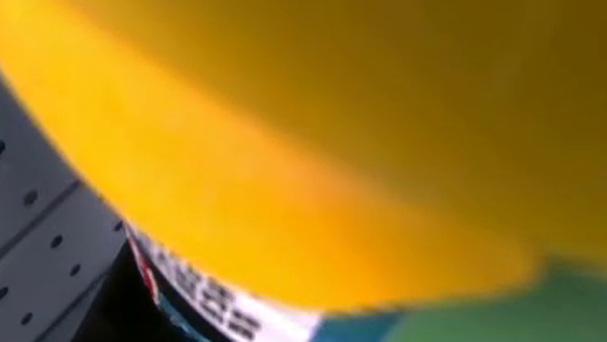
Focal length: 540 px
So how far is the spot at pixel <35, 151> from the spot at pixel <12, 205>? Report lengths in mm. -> 18 mm.
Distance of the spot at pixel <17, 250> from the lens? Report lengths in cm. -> 16.3 cm.
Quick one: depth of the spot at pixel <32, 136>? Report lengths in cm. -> 14.8 cm.
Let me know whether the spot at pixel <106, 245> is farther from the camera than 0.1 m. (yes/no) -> Yes.
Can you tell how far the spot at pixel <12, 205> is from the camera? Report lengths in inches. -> 6.0 in.
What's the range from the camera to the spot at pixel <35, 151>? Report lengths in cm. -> 15.2 cm.
